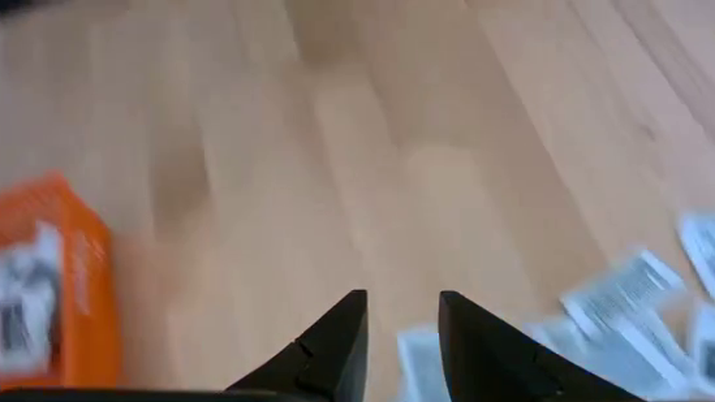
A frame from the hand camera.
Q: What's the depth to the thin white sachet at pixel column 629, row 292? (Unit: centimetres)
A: Estimated at 23.8 cm.
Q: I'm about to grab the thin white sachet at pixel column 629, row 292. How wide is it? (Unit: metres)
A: It measures about 0.027 m.
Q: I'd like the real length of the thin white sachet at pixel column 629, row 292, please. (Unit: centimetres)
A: Looks like 6.3 cm.
